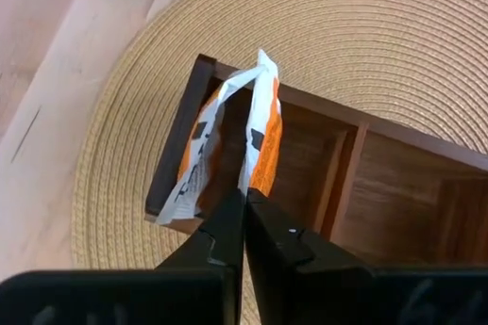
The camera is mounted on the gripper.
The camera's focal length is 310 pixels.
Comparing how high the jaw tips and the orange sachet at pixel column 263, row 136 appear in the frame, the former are lower.
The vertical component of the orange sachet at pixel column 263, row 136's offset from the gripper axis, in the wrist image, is 2 cm up.
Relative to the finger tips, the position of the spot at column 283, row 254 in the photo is lower.
